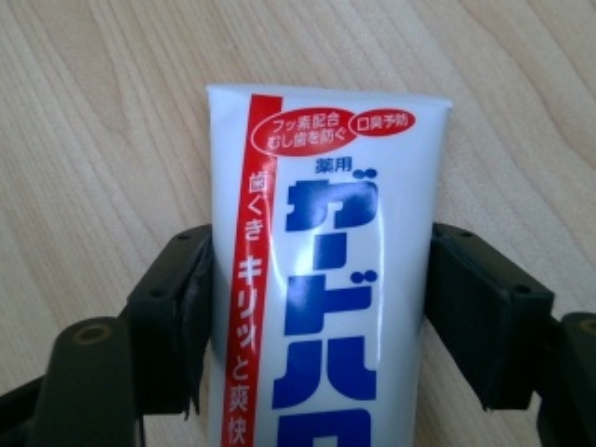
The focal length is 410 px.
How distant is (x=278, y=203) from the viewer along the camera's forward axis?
8.8 centimetres

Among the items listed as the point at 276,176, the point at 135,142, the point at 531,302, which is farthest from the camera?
the point at 135,142

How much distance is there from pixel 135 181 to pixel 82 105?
0.027 metres

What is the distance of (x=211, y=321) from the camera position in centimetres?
8.0

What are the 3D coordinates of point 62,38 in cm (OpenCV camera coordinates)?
(-6.7, -5.3, 11.3)

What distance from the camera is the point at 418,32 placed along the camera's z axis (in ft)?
0.380

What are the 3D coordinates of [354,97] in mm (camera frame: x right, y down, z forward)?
(13, -30, 96)

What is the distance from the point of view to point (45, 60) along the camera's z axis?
112 millimetres

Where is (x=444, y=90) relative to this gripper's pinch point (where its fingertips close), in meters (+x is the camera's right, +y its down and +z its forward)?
(0.035, -0.044, 0.002)

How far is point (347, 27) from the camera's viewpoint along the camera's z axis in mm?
115

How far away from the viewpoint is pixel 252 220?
0.088m

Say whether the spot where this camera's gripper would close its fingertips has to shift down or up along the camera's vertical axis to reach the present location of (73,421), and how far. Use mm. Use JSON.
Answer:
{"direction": "down", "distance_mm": 16}

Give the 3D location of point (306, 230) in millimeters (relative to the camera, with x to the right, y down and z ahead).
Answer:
(2, 1, 87)

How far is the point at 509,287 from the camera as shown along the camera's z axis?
66 millimetres

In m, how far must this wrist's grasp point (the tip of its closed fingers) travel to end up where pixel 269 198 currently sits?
0.030

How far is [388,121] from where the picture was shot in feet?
0.302

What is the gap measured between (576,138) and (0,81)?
0.534ft

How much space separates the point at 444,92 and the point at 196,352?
0.310 ft

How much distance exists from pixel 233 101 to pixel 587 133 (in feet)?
0.322

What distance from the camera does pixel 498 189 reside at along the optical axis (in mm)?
112

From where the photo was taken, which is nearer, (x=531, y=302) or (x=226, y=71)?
(x=531, y=302)

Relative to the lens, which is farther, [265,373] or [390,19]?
[390,19]

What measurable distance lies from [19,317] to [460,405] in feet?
0.394

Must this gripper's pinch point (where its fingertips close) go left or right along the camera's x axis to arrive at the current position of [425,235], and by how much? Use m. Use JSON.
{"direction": "right", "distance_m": 0.019}

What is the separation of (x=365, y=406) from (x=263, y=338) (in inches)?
0.89

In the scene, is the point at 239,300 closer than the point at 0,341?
Yes

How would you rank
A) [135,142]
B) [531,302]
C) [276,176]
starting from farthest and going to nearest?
[135,142] → [276,176] → [531,302]
